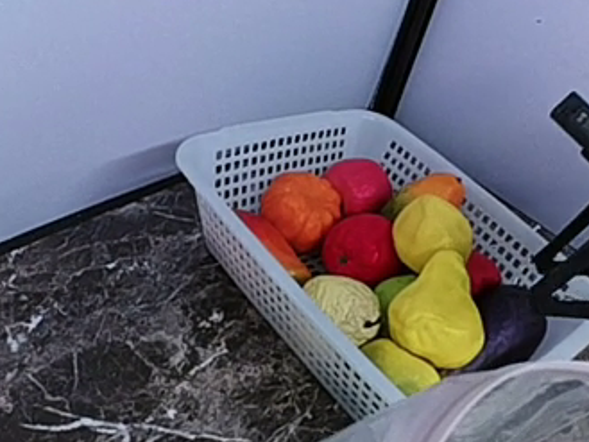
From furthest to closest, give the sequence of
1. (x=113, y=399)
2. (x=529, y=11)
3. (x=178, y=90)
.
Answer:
(x=529, y=11) → (x=178, y=90) → (x=113, y=399)

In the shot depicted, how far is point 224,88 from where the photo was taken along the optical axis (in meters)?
0.693

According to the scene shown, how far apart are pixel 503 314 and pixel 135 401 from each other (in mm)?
307

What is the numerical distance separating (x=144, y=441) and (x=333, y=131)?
0.373 metres

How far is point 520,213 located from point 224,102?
42.6cm

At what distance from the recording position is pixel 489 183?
890mm

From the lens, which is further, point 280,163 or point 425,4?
point 425,4

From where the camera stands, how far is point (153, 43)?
22.77 inches

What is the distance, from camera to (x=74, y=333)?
47.9cm

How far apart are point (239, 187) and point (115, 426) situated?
0.862 feet

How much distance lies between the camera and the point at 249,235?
460 mm

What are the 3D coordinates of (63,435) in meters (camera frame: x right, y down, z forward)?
(-0.170, 0.151, 0.405)

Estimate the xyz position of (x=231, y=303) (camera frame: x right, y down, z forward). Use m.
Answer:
(-0.057, 0.073, 0.547)

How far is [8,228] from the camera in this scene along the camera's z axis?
565 millimetres

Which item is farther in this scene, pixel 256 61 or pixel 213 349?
pixel 256 61

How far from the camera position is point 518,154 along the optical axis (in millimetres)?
843

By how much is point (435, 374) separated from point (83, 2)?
423mm

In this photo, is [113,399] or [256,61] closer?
[113,399]

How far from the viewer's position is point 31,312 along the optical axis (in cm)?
48.4

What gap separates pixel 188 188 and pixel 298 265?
0.620ft

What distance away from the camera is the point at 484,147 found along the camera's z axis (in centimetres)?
88.2

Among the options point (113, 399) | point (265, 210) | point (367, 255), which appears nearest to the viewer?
point (113, 399)

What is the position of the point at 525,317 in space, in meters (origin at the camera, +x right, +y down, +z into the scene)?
(0.194, 0.082, 0.489)
